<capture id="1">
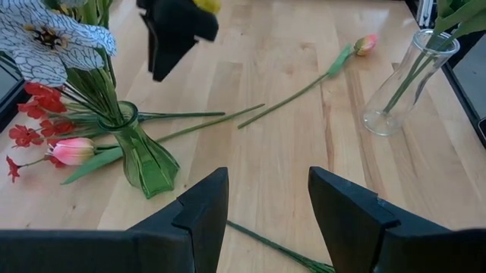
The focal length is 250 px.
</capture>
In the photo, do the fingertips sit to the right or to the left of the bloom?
right
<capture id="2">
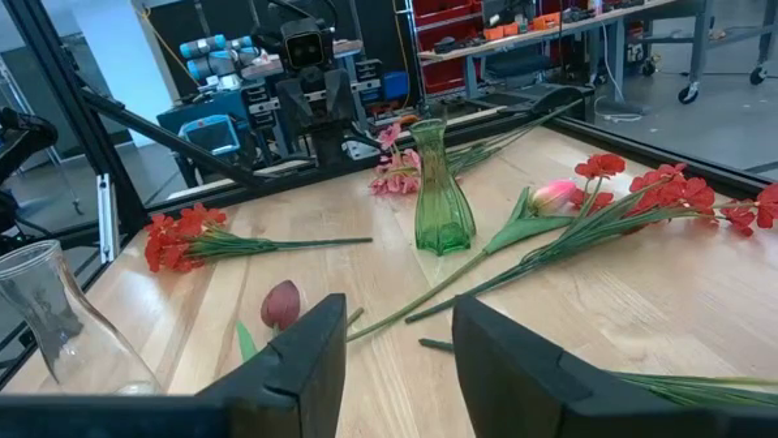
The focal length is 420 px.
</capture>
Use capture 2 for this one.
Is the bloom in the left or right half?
right
